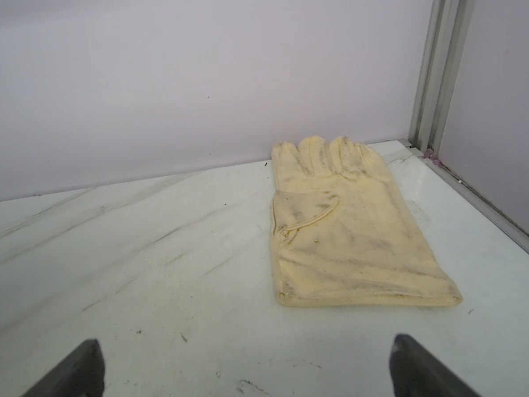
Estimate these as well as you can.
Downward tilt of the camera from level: 36 degrees
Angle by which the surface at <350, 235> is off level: 1 degree
